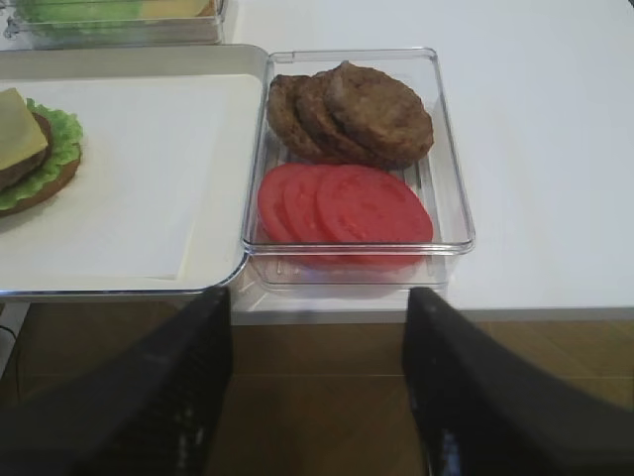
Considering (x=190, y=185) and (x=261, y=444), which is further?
(x=261, y=444)

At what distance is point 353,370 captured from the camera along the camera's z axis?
113.9 centimetres

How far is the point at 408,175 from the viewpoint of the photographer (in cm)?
36.2

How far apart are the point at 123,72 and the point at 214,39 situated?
91 mm

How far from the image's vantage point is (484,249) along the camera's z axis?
327 millimetres

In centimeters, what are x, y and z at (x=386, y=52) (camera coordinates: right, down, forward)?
(5.4, -13.7, 38.8)

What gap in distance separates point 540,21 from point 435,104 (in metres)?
0.21

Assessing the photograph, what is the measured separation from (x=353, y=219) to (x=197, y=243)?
11.1cm

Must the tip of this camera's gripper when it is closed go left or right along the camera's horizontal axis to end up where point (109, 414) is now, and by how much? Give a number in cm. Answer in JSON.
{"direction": "left", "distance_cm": 2.6}

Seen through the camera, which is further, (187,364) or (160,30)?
(160,30)

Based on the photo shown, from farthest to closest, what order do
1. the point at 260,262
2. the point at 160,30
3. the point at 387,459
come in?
the point at 387,459
the point at 160,30
the point at 260,262

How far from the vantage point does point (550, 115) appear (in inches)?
16.03

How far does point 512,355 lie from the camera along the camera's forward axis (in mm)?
84

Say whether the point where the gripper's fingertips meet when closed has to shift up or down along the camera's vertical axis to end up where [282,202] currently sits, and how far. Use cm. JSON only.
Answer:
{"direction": "up", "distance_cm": 3.8}

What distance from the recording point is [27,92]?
1.450ft

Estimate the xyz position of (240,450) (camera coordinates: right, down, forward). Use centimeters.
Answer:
(-17.2, 49.3, 105.6)

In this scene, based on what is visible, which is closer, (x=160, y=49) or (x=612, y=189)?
(x=612, y=189)

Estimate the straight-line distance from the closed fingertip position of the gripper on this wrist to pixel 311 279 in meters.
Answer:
0.18

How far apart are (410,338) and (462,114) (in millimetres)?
336

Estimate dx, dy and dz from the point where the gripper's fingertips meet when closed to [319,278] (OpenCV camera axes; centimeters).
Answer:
(0.0, 1.0, 18.1)

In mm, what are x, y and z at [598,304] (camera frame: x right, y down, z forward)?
(172, 50, 300)

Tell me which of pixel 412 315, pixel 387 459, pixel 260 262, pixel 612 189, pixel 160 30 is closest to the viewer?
pixel 412 315

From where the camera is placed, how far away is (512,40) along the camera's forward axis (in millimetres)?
476

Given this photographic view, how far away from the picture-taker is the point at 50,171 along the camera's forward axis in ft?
1.15

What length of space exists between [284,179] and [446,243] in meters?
0.11

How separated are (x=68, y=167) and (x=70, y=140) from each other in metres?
0.03

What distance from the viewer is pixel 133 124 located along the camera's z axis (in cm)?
41.1
